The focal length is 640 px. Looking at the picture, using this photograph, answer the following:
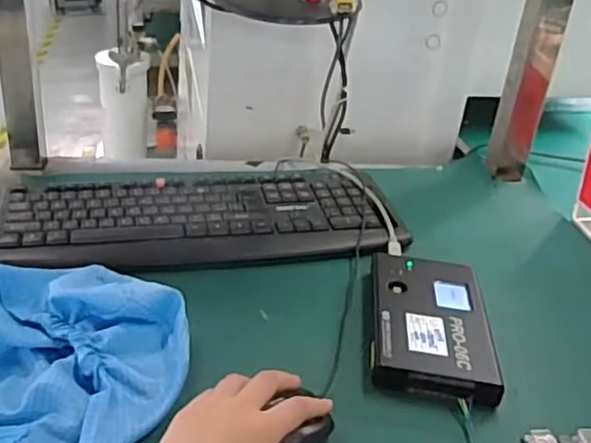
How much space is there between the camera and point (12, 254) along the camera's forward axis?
60.1 cm

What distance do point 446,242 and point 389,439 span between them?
299 millimetres

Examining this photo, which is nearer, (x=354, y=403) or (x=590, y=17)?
(x=354, y=403)

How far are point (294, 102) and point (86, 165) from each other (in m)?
0.332

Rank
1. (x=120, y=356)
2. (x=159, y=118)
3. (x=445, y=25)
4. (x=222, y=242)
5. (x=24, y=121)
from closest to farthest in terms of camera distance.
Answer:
1. (x=120, y=356)
2. (x=222, y=242)
3. (x=24, y=121)
4. (x=445, y=25)
5. (x=159, y=118)

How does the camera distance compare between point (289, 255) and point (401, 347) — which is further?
point (289, 255)

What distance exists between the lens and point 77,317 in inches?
21.38

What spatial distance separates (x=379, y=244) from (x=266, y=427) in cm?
29.5

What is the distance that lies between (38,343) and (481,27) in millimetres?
750

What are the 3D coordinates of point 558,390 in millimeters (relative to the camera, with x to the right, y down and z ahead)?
(211, 135, 562)

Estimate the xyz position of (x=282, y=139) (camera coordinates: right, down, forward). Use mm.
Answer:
(-21, -128, 983)

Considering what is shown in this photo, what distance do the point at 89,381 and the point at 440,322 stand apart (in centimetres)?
29.9

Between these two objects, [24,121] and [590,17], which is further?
[590,17]

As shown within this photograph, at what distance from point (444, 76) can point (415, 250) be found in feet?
1.212

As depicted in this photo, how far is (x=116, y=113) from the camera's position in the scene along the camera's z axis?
200.7 centimetres

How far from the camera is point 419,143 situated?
40.53 inches

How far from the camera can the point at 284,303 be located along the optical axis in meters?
0.623

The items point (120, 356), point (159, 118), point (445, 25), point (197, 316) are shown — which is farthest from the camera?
point (159, 118)

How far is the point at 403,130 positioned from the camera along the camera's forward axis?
40.06 inches

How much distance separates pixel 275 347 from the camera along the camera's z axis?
1.884 feet

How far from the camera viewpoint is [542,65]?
0.837 meters

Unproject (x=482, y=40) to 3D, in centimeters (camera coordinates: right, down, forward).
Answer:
(27.2, -26.9, 95.5)

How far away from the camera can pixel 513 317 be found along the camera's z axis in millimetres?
651
